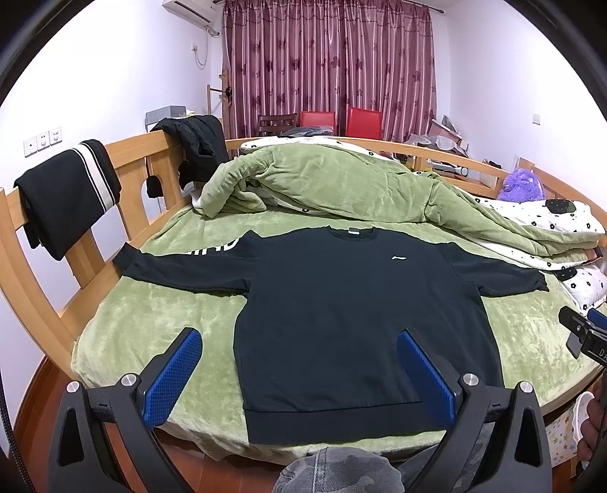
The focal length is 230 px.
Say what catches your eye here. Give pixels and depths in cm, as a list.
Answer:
- bunched green quilt (342,182): 84.8 cm
- black long-sleeved sweatshirt (342,303): 47.8 cm

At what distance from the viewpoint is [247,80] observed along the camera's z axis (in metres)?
1.900

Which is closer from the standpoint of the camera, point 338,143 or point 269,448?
point 269,448

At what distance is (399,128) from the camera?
210.0 cm

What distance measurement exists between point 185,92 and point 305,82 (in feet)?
3.962

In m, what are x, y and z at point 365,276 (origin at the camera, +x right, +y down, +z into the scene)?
(0.160, 0.030, 0.558)

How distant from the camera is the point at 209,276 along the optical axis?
55.0 cm

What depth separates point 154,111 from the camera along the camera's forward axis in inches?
44.41

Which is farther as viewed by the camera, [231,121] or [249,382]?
[231,121]

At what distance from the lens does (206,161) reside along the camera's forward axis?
807mm

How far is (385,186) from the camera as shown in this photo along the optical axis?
2.855 ft

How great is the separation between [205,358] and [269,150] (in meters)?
0.746

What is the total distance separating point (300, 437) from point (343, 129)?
2532mm

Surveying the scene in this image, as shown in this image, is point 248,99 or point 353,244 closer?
point 353,244

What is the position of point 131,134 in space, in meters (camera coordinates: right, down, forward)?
(-1.144, -0.878, 1.093)

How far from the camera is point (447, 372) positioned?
0.239 ft

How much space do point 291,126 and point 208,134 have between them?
61.45 inches

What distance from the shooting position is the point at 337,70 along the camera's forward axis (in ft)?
5.799
